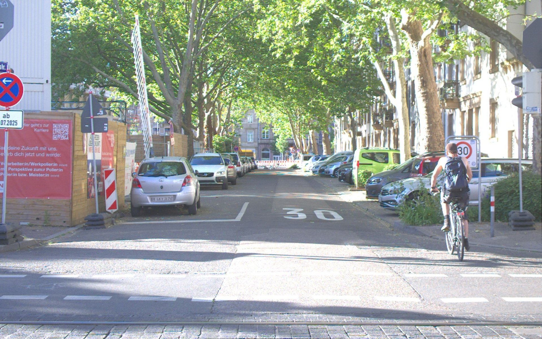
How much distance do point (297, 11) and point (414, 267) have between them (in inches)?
1361

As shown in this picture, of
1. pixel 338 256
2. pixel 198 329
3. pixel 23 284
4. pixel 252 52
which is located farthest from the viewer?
pixel 252 52

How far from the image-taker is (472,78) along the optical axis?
5230 cm

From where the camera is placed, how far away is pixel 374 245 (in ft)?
56.6

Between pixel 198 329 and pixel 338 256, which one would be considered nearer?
pixel 198 329

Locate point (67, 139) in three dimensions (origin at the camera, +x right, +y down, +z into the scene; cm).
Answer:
(-443, -58, 2127)

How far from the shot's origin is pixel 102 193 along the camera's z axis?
21388mm

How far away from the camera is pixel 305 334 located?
883 centimetres

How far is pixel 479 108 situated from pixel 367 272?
38.9 m

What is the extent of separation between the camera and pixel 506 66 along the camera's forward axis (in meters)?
43.7

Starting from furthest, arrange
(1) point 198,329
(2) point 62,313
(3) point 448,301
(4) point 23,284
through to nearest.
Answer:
(4) point 23,284 > (3) point 448,301 > (2) point 62,313 > (1) point 198,329

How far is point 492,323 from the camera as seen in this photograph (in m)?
9.52

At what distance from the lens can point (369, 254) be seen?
51.4ft

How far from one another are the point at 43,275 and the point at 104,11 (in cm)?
4633

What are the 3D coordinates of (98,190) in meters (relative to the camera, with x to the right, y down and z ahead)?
(-4.18, 0.59, 23.73)

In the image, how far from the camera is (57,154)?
21.3m

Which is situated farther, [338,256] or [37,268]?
[338,256]

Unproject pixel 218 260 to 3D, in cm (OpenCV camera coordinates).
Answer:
(-78, 142, 1465)

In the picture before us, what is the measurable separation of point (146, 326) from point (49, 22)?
15.7 meters

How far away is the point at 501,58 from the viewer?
4509cm

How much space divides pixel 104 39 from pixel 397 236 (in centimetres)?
4266

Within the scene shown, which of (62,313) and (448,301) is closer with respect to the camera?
(62,313)

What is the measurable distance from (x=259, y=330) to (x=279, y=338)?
0.48 meters
